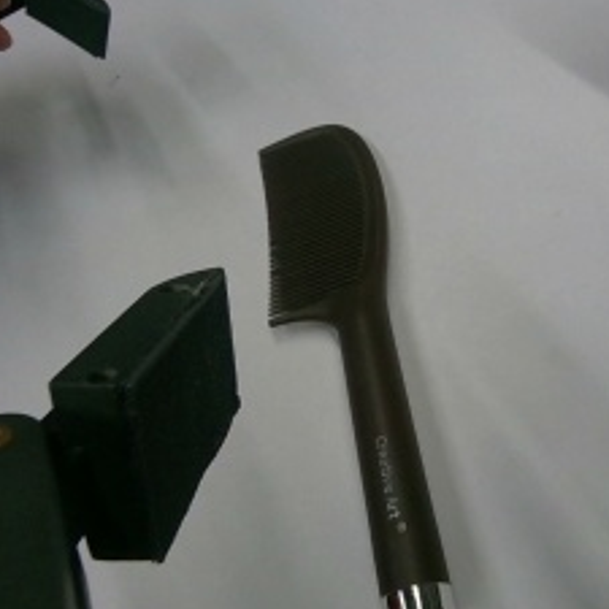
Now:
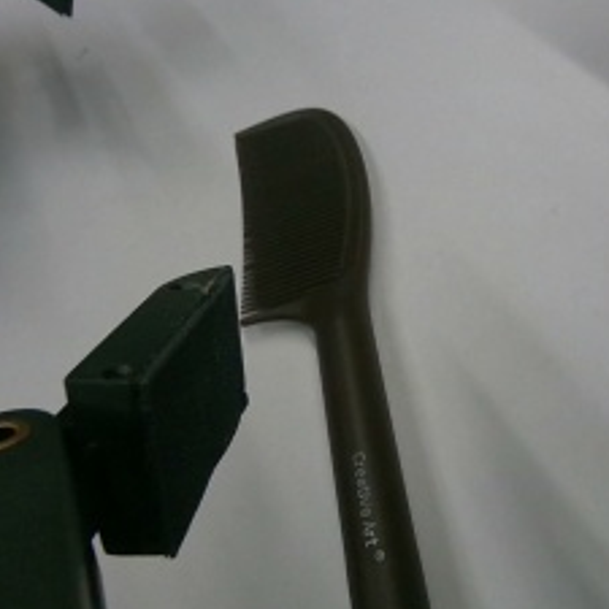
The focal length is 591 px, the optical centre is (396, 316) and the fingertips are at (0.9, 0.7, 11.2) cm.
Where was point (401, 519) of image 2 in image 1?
[421, 496]
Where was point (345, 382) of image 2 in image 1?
[366, 375]
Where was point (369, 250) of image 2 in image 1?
[386, 254]
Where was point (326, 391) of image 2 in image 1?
[349, 383]
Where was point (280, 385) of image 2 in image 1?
[305, 379]
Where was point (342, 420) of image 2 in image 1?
[365, 408]
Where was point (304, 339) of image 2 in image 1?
[328, 337]
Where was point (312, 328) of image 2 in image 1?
[335, 327]
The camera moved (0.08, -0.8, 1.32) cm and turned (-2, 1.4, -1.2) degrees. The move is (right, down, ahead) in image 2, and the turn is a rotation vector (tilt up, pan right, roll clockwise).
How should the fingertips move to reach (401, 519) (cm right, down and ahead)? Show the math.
Match in image 1: (421, 496)
Lens distortion: small
With the camera's turn undone = (421, 496) rotated by (2, -1.4, 1.2) degrees = (403, 474)
Shift in y = 474 − 519 = -45 px
Pixels from centre = 474 − 316 = 158 px
Depth = (focal length × move down − pixels from centre × move ahead) / shift = (591 × (-0.8) − 158 × 1.32) / (-45) = (-472.8 − 208.56) / (-45) = -681.36 / (-45) = 15.1 cm
Right of the camera = (x − centre x) × depth / focal length = (401 − 396) × 15.1 / 591 = 0.1 cm
Down from the camera = (y − centre y) × depth / focal length = (519 − 316) × 15.1 / 591 = 5.2 cm
Offset = (right, down, depth) − fingertips = (0.1, 5.2, 15.1) − (0.9, 0.7, 11.2) = (-0.8, 4.5, 3.9) cm
Is that point where the fingertips would close? no
